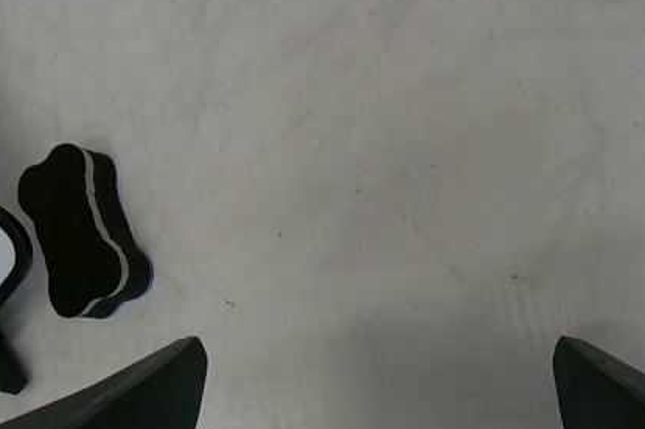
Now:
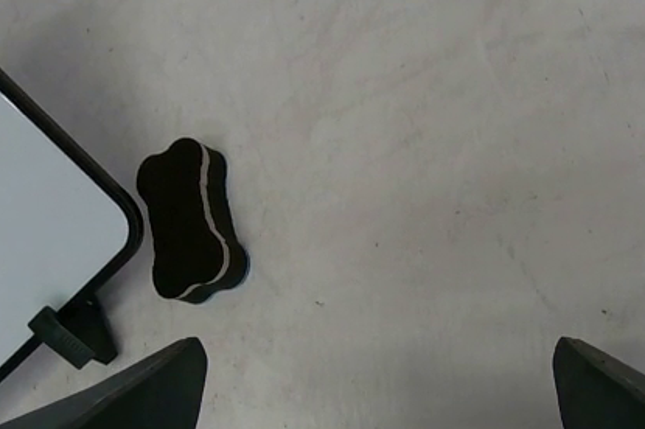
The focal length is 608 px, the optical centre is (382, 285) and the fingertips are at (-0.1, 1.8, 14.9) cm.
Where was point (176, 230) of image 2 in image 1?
[67, 244]
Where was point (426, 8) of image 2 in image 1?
out of view
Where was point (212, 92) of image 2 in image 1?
[89, 90]
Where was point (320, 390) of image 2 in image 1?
[242, 392]
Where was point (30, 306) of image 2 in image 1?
out of view
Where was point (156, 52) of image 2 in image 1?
[23, 52]
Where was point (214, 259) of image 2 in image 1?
[112, 270]
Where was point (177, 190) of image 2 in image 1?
[64, 200]
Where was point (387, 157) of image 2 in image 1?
[281, 141]
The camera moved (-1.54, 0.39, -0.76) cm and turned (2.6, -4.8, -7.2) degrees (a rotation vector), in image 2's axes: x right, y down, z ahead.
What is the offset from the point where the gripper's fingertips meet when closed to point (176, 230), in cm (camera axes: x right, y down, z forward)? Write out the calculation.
Same point in image 1: (67, 244)
Lens distortion: small
Corrected for the turn = (67, 244) rotated by (-2.6, 4.8, 7.2) degrees = (135, 238)
Disparity in x = 135 - 176 = -41 px
Pixels from centre = 135 - 382 = -247 px
Depth = (focal length * move right - pixels from centre * move ahead) / disparity = (608 * (-1.54) - (-247) * (-0.76)) / (-41) = (-936.32 - 187.72) / (-41) = -1124.04 / (-41) = 27.4 cm
Right of the camera = (x - centre x) * depth / focal length = (176 - 382) * 27.4 / 608 = -9.3 cm
Down from the camera = (y - centre y) * depth / focal length = (230 - 285) * 27.4 / 608 = -2.5 cm
From the fingertips = (right, down, depth) - fingertips = (-9.3, -2.5, 27.4) - (-0.1, 1.8, 14.9) = (-9.2, -4.3, 12.5) cm
If I closed now, would that point be between the fingertips? no
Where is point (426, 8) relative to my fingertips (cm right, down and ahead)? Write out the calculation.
Same point in image 1: out of view, so can't triangulate
Estimated depth ~ 25.6 cm
Right of the camera = (x - centre x) * depth / focal length = (426 - 382) * 25.6 / 608 = 1.9 cm
Down from the camera = (y - centre y) * depth / focal length = (8 - 285) * 25.6 / 608 = -11.7 cm
From the fingertips = (right, down, depth) - fingertips = (1.9, -11.7, 25.6) - (-0.1, 1.8, 14.9) = (2.0, -13.5, 10.7) cm
If I closed now, would that point be between the fingertips? no
